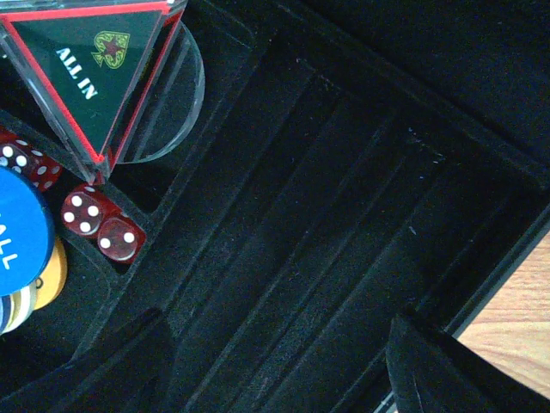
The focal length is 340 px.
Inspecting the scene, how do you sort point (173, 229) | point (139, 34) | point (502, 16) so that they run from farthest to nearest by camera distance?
1. point (173, 229)
2. point (139, 34)
3. point (502, 16)

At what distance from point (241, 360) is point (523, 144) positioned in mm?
121

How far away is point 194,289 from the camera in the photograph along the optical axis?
0.135m

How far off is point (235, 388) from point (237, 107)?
11.2 centimetres

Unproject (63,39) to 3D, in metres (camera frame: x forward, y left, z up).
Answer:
(0.111, 0.071, 0.055)

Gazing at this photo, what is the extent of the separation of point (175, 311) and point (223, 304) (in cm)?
2.1

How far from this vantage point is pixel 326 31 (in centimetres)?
8.7

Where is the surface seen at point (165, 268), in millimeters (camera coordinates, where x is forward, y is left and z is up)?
(131, 43, -24)

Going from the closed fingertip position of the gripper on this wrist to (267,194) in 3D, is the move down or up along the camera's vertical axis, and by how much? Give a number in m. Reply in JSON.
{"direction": "up", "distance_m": 0.038}

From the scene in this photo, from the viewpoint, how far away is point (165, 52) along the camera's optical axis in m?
0.113

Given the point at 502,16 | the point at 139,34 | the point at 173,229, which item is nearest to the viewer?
the point at 502,16

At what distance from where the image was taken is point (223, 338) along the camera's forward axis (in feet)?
0.445

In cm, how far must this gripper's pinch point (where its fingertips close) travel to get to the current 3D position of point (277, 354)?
4.7

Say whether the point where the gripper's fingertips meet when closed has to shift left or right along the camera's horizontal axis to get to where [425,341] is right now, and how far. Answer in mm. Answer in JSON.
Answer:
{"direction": "right", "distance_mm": 30}

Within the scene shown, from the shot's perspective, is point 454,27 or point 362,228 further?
point 362,228

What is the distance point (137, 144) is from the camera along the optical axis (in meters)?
0.122

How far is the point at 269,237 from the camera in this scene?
0.421 feet

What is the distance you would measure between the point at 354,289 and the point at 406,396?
0.049 metres

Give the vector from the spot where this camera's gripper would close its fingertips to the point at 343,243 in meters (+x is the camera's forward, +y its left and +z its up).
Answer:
(0.030, -0.024, 0.020)

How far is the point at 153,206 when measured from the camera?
4.74 inches

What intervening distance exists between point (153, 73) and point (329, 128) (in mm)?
64

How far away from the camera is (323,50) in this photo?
0.321 ft

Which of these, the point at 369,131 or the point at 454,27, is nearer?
the point at 454,27

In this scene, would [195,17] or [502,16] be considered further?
[195,17]

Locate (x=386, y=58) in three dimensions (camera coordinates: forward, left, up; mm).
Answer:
(87, -29, 38)

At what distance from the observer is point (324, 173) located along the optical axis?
12.3 centimetres
